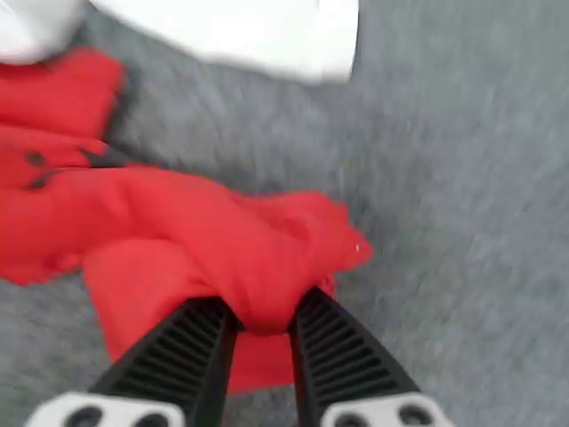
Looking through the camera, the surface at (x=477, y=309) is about 30 cm away.
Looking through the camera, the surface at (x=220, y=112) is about 26 cm away.
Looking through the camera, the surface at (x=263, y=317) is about 12 cm away.
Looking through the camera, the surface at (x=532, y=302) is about 31 cm away.
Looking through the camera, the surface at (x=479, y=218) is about 31 cm away.
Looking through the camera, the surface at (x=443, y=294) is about 29 cm away.
